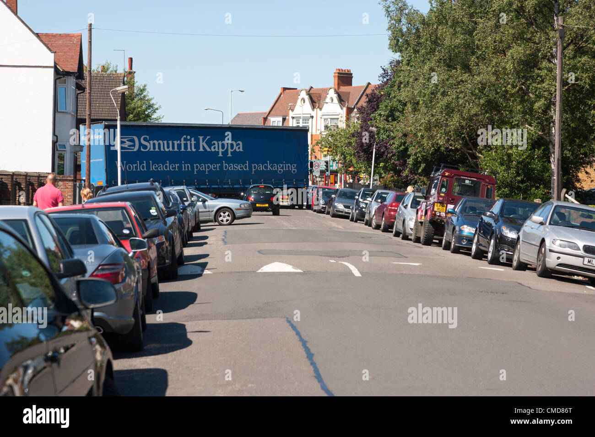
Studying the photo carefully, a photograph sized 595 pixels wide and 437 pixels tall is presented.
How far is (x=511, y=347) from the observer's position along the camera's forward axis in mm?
8016

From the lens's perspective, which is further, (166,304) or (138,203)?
(138,203)

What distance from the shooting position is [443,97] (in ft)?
115

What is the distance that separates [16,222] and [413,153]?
3993 centimetres

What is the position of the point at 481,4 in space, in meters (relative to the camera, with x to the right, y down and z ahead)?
(8.52, -9.94, 36.09)

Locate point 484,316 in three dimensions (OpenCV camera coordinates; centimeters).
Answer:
(242, 126, 1004)

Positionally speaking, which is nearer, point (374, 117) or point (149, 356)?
point (149, 356)

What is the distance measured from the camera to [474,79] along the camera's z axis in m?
31.3

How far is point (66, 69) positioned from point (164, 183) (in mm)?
9519

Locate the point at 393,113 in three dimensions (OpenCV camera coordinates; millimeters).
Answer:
(6263, -6890, 50844)

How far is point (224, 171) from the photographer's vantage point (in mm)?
45812

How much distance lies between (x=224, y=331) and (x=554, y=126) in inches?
839

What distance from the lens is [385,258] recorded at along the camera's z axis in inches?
723

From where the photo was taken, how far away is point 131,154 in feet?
140

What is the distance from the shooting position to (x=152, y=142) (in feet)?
143

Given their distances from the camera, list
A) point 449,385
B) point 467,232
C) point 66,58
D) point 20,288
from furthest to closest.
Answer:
point 66,58 > point 467,232 > point 449,385 > point 20,288

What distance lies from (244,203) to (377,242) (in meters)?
8.38

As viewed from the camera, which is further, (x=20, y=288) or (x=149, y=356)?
(x=149, y=356)

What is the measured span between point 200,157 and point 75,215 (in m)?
36.6

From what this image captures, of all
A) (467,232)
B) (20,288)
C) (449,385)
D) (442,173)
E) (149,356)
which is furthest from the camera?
(442,173)

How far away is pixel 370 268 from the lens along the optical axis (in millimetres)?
15750

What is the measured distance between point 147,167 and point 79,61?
10817 millimetres
